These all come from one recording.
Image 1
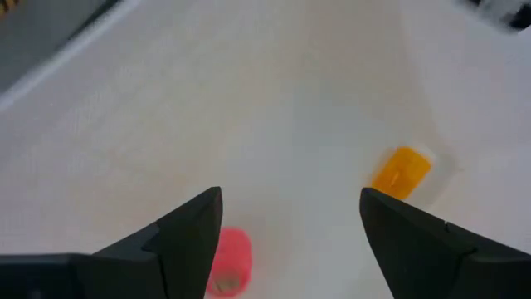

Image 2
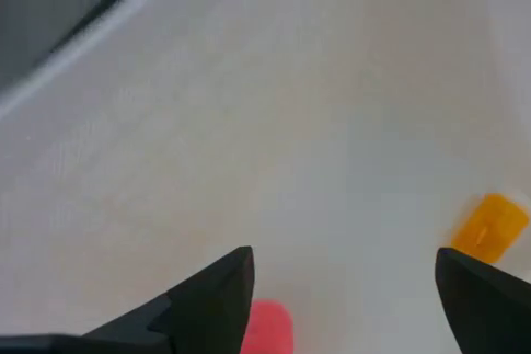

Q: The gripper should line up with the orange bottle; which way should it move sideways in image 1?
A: right
